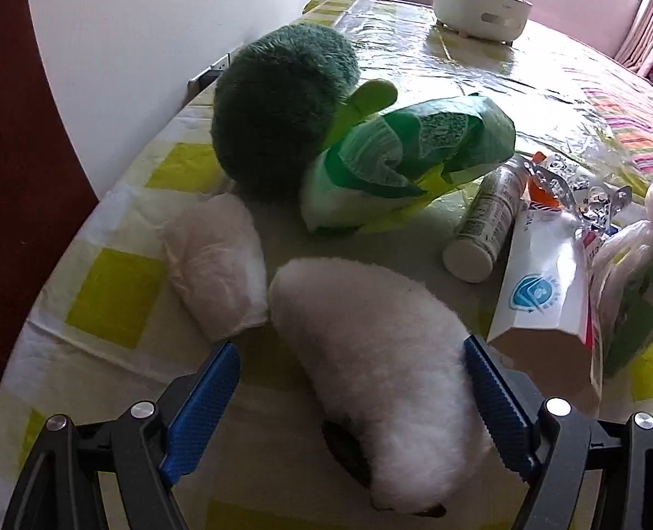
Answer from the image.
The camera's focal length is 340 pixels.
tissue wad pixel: x=217, y=272
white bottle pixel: x=487, y=225
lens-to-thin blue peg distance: No thin blue peg visible
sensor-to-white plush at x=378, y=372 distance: 9.8 cm
